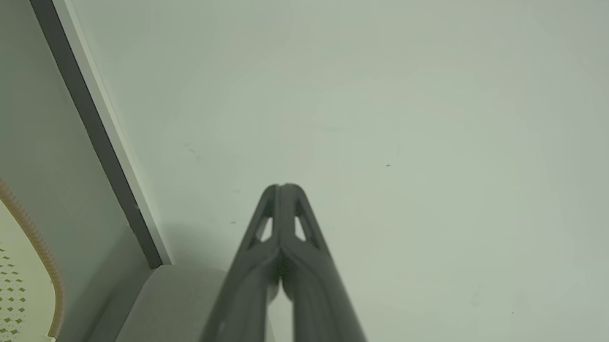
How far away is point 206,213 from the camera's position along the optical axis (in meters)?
0.758

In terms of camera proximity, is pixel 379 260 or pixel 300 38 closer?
pixel 300 38

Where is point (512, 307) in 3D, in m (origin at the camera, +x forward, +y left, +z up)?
(0.817, -0.481, -0.315)

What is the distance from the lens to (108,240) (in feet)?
2.386

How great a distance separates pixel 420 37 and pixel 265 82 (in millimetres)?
262

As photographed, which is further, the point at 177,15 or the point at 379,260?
the point at 379,260

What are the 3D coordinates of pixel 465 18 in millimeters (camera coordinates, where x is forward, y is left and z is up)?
(564, -250, 237)

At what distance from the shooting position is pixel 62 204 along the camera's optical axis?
1.990 ft

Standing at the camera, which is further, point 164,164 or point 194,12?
point 164,164

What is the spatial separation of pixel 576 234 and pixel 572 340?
0.348m

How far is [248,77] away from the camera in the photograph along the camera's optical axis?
0.609 meters

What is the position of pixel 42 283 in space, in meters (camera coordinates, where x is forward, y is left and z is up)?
(0.404, 0.329, -0.141)

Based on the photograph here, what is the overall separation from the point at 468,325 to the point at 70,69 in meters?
1.028

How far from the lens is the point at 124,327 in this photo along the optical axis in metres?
0.625

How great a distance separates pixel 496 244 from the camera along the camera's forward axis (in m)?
0.738

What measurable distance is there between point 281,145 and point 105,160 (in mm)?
361

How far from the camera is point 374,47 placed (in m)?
0.587

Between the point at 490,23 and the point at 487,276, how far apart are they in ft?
1.714

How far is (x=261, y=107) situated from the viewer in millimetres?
636

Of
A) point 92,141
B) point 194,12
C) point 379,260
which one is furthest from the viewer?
point 379,260

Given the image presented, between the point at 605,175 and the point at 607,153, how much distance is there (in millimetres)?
47

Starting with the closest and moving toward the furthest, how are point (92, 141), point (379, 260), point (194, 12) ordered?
point (194, 12) → point (92, 141) → point (379, 260)

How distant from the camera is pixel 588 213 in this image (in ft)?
2.256
